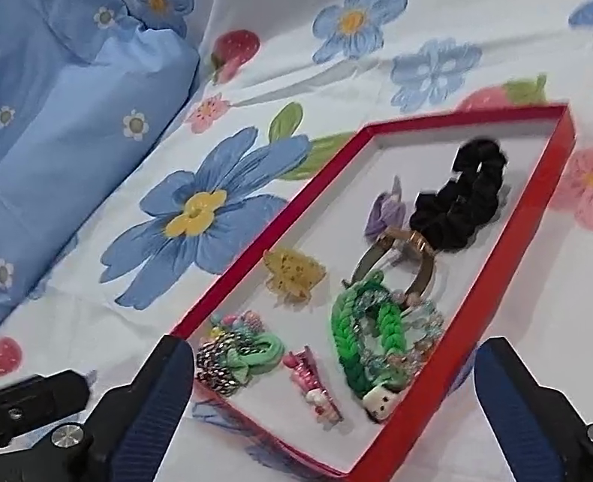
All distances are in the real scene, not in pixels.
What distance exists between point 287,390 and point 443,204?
0.161 m

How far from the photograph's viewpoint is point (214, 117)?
2.217 feet

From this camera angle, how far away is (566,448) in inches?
2.65

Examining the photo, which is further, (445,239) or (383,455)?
(445,239)

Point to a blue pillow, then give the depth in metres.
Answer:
(21,125), 0.735 metres

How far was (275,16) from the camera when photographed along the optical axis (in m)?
0.654

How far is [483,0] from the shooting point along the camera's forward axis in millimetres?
454

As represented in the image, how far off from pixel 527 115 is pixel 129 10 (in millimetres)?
810

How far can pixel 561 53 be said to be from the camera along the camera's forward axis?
13.85 inches

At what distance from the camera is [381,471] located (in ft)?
0.599

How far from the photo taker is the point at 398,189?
0.344 meters

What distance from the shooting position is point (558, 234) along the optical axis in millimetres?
242

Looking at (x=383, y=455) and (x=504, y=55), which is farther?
(x=504, y=55)

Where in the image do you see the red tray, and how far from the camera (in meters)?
(392, 440), 0.185 meters

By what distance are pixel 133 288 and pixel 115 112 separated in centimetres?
36.3

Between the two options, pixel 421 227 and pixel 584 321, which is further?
pixel 421 227

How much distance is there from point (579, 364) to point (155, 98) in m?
0.726

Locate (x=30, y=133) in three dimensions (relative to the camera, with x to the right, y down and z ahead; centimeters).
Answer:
(-46.9, -18.1, 69.9)

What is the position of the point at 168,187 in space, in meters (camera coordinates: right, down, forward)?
(-0.175, -0.072, 0.613)
